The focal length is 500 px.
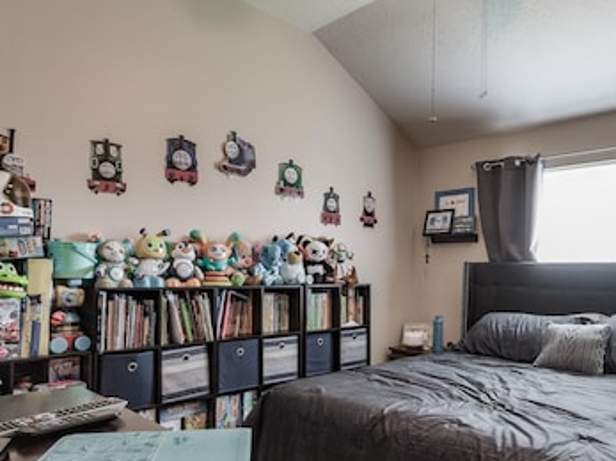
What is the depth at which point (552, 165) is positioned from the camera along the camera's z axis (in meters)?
3.40

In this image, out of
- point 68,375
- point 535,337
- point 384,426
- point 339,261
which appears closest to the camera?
point 384,426

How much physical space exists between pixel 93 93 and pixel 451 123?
8.14 ft

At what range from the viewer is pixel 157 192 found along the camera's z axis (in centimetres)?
281

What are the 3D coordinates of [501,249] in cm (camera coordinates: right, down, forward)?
(145, 14, 355)

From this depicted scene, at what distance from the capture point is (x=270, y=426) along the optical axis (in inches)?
89.2

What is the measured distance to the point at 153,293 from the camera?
269cm

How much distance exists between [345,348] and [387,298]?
74cm

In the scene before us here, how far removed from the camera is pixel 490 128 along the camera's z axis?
3.71 m

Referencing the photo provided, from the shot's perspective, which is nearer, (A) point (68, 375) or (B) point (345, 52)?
(A) point (68, 375)

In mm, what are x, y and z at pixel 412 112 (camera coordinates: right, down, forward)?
(840, -926, 3875)

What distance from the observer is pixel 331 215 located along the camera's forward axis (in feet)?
11.9

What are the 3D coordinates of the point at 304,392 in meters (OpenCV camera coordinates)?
(-0.01, 0.73, 2.22)

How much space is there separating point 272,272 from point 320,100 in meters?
1.31

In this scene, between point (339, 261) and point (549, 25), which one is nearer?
point (549, 25)

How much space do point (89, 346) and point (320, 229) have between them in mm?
1669

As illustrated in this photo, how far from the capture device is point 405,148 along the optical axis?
4.24 metres

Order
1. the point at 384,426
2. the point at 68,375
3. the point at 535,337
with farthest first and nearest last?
the point at 535,337 → the point at 68,375 → the point at 384,426

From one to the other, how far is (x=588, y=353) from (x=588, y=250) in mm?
940

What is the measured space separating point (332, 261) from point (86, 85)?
177 cm

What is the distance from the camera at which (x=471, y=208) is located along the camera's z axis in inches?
152

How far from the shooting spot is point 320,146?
11.8ft

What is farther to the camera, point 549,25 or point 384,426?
point 549,25
